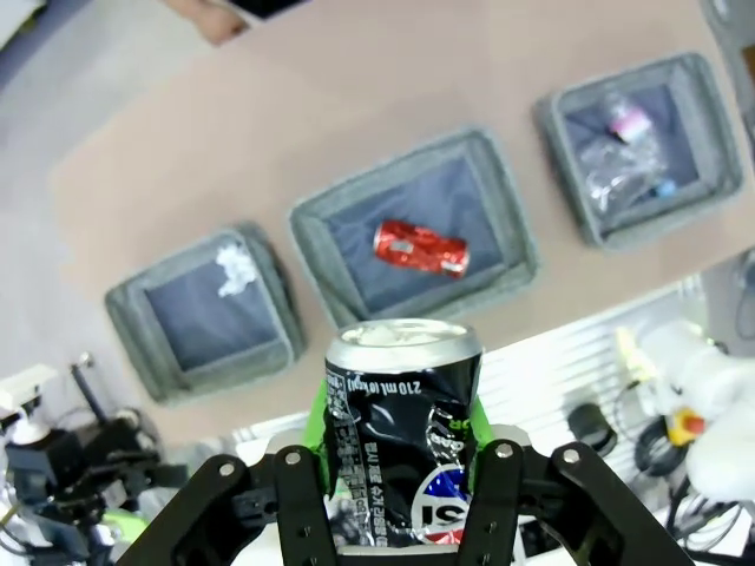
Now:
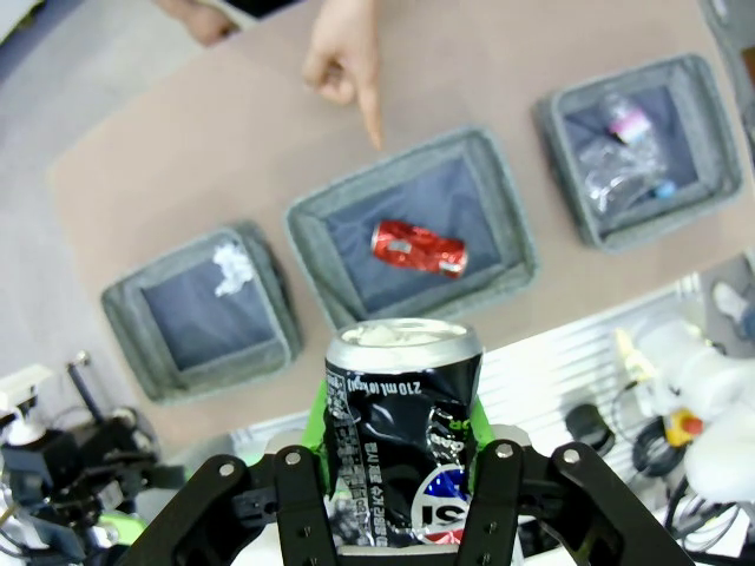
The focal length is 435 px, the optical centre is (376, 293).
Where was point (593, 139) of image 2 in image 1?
[594, 139]
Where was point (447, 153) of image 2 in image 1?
[448, 154]
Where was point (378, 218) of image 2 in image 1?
[380, 219]
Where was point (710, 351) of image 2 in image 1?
[712, 350]
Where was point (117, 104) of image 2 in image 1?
[119, 106]
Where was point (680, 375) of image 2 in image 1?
[681, 374]
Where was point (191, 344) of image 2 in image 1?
[195, 345]
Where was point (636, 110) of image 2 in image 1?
[636, 109]
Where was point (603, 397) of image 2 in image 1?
[605, 397]
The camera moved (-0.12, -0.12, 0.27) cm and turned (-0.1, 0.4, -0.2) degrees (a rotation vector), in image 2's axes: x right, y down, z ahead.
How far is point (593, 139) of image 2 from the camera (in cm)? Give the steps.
Same point in image 1: (594, 139)
Lens distortion: too large to triangulate
Estimated depth: about 53.8 cm
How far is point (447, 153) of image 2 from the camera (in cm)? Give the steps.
Same point in image 1: (448, 154)
Lens distortion: small
With the camera's turn undone = (448, 154) rotated by (0.1, -0.4, 0.2) degrees = (445, 154)
Parallax in x = 445 - 447 = -2 px, too small to triangulate
Estimated depth: about 56.2 cm
